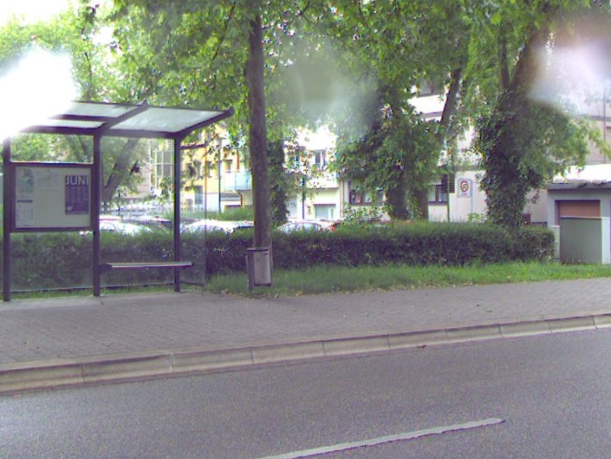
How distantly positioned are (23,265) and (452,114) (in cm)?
1825

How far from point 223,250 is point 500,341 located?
7750 mm

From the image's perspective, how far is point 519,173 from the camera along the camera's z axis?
2277 cm

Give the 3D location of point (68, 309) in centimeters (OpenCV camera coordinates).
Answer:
(-308, 100, 1080)

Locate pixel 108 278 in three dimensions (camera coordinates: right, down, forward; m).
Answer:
(-3.65, 0.87, 15.46)

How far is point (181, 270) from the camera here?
54.3ft

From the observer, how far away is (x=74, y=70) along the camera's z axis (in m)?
40.9

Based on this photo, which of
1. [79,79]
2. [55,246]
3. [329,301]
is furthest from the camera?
[79,79]

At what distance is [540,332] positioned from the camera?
457 inches

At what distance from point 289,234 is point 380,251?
226 centimetres

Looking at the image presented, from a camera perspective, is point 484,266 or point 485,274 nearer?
point 485,274

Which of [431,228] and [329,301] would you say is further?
[431,228]

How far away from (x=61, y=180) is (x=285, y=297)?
3.84 m

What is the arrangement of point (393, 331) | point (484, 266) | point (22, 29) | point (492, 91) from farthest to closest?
point (22, 29) → point (492, 91) → point (484, 266) → point (393, 331)

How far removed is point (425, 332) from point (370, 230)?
859 centimetres

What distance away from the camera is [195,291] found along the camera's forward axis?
13230mm

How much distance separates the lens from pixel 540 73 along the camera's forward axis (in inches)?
849

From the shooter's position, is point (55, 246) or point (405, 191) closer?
point (55, 246)

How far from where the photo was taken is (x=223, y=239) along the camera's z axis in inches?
677

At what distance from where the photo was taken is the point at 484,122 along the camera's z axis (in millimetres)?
22136

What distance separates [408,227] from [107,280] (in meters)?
7.76

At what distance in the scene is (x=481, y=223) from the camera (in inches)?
863

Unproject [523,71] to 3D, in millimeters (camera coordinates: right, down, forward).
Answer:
(5281, -3781, 22103)
